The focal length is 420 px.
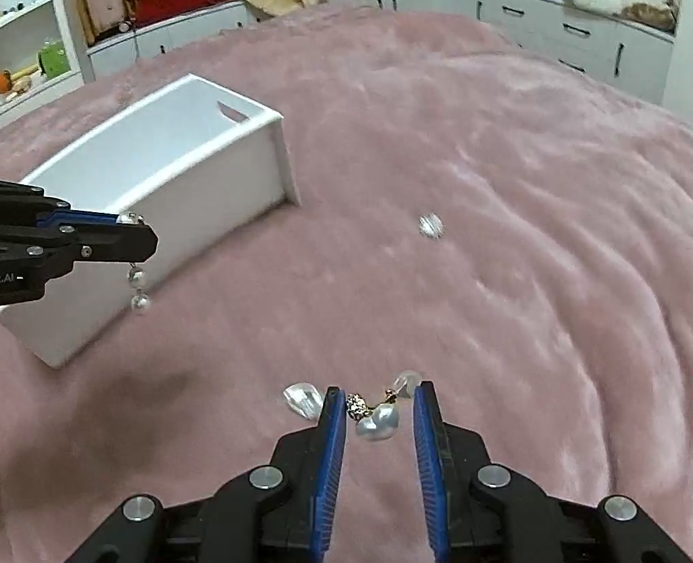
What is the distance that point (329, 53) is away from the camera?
24.72 inches

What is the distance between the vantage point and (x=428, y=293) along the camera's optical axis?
0.954ft

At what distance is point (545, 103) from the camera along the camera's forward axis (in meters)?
0.50

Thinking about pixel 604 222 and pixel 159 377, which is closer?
pixel 159 377

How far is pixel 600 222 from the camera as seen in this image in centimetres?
31.6

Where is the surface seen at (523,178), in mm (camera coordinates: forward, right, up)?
(382, 175, 104)

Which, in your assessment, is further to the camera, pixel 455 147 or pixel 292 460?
pixel 455 147

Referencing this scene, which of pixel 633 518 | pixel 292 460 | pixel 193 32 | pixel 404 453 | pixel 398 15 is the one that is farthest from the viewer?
pixel 193 32

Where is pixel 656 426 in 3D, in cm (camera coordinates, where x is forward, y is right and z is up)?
(18.5, 18.1, -8.6)

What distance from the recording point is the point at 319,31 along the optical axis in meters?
0.68

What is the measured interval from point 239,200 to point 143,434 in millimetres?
213

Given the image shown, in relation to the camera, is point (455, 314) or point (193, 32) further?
point (193, 32)

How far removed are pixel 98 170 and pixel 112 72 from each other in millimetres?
1431

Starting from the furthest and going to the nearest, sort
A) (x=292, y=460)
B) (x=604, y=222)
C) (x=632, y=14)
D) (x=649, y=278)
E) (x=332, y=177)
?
1. (x=632, y=14)
2. (x=332, y=177)
3. (x=604, y=222)
4. (x=649, y=278)
5. (x=292, y=460)

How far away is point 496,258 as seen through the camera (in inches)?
12.09

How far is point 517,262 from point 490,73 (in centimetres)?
44.2

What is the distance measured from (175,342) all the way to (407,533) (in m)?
0.21

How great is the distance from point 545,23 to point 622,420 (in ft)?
5.83

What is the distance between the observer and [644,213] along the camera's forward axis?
31.3 cm

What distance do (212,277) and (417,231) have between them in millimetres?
174

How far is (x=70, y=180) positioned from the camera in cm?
36.5

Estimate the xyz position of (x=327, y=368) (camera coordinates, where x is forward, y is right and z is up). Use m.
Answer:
(0.259, -0.012, -0.055)

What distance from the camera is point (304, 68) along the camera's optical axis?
23.98 inches
